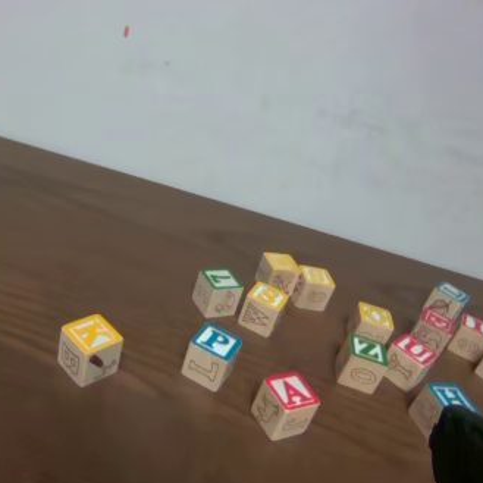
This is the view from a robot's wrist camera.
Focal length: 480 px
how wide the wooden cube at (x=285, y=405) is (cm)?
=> 4.1 cm.
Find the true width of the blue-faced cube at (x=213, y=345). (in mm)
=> 32 mm.
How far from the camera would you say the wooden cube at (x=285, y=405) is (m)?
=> 0.298 m.
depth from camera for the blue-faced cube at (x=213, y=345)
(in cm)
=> 32.7 cm.
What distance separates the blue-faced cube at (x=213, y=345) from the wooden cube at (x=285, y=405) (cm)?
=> 6.2 cm.
